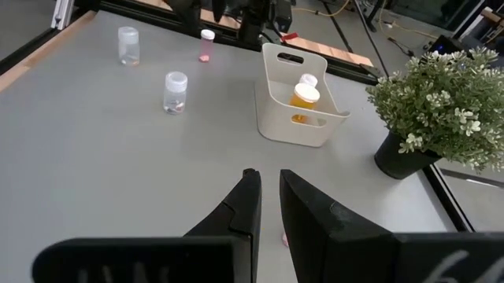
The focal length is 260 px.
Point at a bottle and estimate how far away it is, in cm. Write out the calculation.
Location: (176, 79)
Edge pixels: (173, 113), (177, 72)
Apparent span = √((177 - 173)² + (113 - 72)²) = 41 px
Real span ≈ 6.5 cm
Depth = focal length × real span / apparent span = 260 × 6.5 / 41 = 41.2 cm
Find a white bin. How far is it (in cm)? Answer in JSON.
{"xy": [280, 74], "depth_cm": 54.6}
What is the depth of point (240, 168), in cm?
37.0
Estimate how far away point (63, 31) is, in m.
0.482
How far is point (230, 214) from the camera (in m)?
0.068
